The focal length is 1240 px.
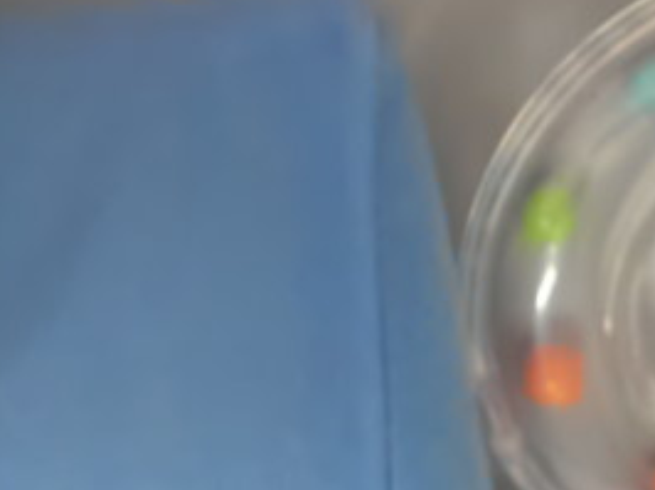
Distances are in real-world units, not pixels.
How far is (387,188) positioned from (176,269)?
22 millimetres

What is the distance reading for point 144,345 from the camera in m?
0.12

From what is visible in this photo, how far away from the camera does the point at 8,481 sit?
0.392ft

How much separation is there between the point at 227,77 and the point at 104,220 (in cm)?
1.9

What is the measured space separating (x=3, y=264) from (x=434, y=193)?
4.5 cm

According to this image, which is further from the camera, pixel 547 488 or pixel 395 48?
pixel 547 488

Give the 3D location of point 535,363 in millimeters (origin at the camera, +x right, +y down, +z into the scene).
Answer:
(26, 14, 154)

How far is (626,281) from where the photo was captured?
0.15m

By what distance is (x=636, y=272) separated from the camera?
15.4 centimetres

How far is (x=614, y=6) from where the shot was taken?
0.474 feet

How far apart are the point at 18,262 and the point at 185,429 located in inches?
0.96

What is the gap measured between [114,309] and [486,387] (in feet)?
0.17

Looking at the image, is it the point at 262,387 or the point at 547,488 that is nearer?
the point at 262,387

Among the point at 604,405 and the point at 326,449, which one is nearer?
the point at 326,449

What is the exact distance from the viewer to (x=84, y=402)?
120mm

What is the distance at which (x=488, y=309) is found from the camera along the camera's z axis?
15.3 cm

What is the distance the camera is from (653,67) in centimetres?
14.5

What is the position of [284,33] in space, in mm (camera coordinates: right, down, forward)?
(-4, -22, 127)

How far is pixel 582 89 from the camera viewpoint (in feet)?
0.48

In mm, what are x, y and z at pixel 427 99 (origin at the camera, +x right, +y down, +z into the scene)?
(12, -17, 149)
